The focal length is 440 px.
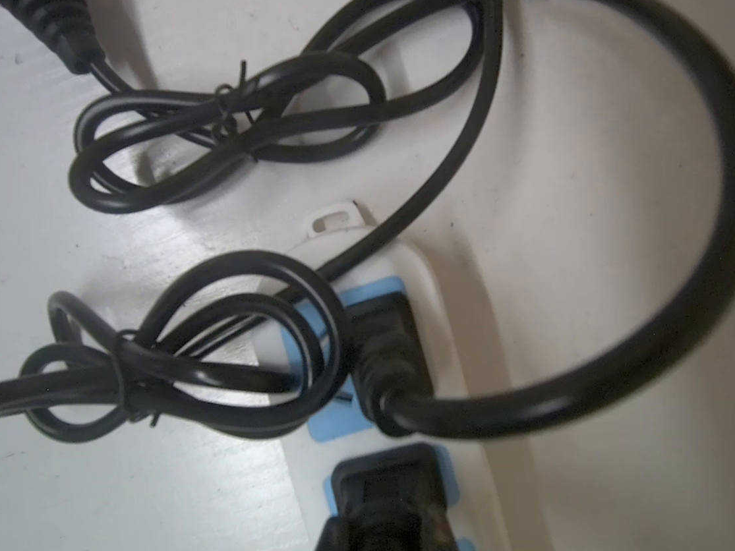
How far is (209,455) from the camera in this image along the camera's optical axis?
0.470 feet

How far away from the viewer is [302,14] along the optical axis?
0.133m

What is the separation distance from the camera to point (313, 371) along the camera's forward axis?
0.308 ft

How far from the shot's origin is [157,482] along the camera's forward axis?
0.145 metres

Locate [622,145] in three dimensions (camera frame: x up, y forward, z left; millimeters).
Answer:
(35, 130, -75)

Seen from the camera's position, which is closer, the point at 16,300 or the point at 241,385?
the point at 241,385

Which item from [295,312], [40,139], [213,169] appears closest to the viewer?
[295,312]

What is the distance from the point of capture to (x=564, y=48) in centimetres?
12.9

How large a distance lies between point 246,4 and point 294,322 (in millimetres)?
94

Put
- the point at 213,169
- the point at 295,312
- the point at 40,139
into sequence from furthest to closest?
1. the point at 40,139
2. the point at 213,169
3. the point at 295,312

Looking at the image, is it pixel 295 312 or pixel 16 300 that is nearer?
pixel 295 312

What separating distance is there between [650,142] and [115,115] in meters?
0.152

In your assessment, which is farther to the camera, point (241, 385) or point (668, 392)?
point (668, 392)

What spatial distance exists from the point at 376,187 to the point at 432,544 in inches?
3.49

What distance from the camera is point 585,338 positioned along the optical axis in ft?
0.437

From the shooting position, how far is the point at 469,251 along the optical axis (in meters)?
0.132

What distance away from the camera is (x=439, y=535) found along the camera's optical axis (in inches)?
3.34

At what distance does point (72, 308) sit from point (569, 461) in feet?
0.492

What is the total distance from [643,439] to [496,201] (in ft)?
0.270

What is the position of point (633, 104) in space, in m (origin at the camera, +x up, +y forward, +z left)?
(0.046, 0.129, -0.077)

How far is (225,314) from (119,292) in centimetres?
6.3

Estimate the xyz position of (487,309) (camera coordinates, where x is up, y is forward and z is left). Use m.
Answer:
(-0.010, 0.133, -0.037)

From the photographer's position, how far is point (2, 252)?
144 millimetres
